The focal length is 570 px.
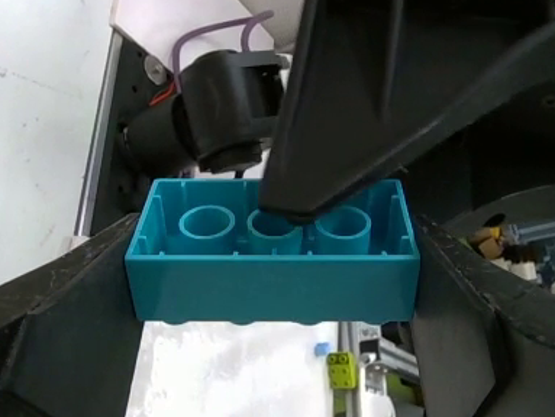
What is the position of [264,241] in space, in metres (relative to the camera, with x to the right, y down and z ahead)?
(-0.003, 0.007, 0.127)

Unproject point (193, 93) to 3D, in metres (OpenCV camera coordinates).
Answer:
(-0.061, -0.085, 0.412)

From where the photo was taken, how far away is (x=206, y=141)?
40.7 cm

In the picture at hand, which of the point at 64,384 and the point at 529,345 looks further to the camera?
the point at 64,384

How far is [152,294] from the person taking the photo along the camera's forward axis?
12.6cm

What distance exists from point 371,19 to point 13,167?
0.319 meters

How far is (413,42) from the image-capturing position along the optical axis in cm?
13.9

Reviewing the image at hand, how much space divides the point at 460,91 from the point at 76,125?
0.378 metres

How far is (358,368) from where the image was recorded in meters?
0.785

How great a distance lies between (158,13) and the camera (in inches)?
22.35

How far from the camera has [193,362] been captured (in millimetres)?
505

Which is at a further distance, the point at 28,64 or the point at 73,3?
the point at 73,3

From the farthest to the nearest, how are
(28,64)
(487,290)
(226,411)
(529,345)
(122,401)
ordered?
1. (226,411)
2. (28,64)
3. (122,401)
4. (487,290)
5. (529,345)

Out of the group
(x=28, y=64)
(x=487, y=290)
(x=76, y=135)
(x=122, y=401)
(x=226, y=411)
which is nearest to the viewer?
(x=487, y=290)

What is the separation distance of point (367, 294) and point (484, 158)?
0.080 meters

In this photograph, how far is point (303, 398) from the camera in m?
0.667

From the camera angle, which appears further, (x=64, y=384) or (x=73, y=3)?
(x=73, y=3)

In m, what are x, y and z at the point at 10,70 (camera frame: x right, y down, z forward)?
(-0.191, -0.099, 0.403)

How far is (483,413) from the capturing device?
0.277 ft

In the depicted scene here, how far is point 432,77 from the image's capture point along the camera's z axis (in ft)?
0.439

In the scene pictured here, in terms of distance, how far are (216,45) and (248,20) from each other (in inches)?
2.70

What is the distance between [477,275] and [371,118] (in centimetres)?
4.6

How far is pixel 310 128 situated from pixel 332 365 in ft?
2.185
